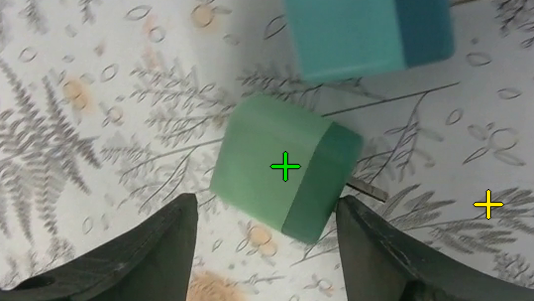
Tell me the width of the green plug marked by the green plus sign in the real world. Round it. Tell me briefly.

Just about 2in.

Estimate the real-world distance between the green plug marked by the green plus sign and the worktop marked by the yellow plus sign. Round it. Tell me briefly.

roughly 3in

